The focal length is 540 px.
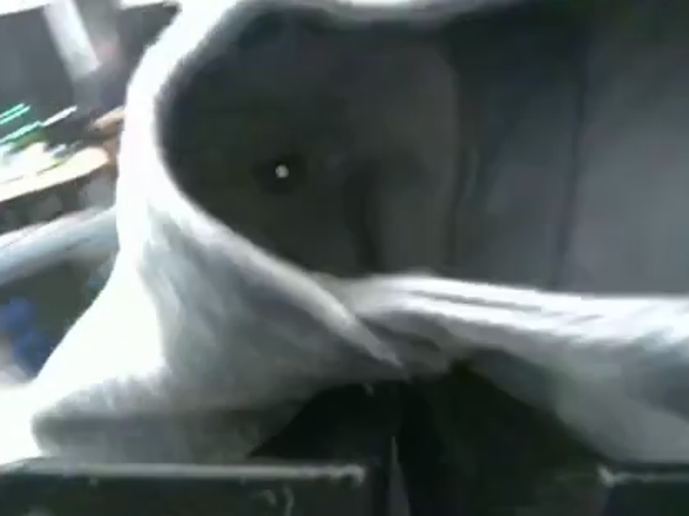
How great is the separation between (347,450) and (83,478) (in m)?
0.03

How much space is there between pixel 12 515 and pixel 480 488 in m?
0.04

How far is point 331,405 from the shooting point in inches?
2.81

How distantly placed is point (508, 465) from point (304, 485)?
30mm

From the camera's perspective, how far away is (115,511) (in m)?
0.04

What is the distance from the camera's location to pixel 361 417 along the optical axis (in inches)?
2.68

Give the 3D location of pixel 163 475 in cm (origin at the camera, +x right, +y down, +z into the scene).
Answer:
(-1.2, 1.4, 3.4)

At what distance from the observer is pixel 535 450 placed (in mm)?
60

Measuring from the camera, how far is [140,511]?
35 mm

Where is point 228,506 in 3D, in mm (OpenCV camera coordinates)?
(-8, 16, 35)

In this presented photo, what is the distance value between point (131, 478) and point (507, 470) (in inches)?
1.46

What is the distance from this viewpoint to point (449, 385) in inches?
3.06

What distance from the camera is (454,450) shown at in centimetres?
6.3

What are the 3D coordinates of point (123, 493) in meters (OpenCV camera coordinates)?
(-0.014, 0.015, 0.034)

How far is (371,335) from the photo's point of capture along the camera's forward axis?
7.8 cm

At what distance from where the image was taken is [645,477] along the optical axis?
3.5cm
